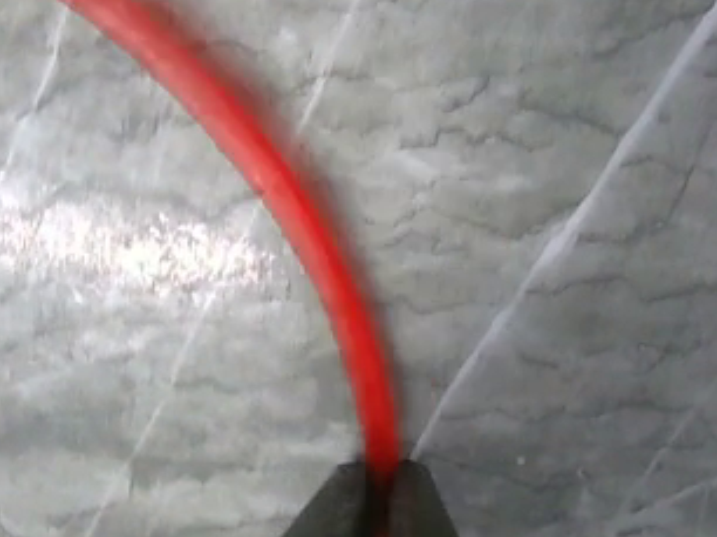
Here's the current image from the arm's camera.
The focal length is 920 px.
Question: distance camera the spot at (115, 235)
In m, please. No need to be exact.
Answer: 0.14 metres.

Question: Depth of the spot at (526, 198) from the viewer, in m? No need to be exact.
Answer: 0.13 metres.

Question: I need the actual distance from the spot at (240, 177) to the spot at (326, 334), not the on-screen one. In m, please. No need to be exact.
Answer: 0.03 metres.

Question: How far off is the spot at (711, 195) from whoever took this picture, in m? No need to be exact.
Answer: 0.13 metres.

